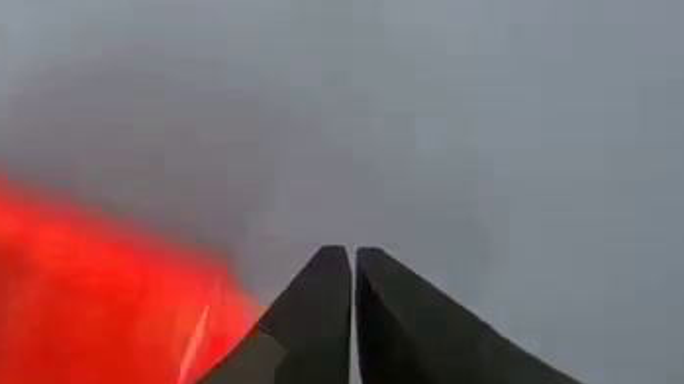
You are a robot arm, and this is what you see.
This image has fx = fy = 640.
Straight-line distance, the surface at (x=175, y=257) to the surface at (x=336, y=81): 10 centimeters.
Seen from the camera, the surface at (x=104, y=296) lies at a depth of 26 centimeters.
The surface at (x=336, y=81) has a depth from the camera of 27 centimeters.
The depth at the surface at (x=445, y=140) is 28 centimeters.
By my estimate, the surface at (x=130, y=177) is 26 centimeters from the camera.
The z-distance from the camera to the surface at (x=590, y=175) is 30 centimeters.
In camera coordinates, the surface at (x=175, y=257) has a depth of 27 centimeters.
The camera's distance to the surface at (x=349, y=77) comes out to 27 centimeters.
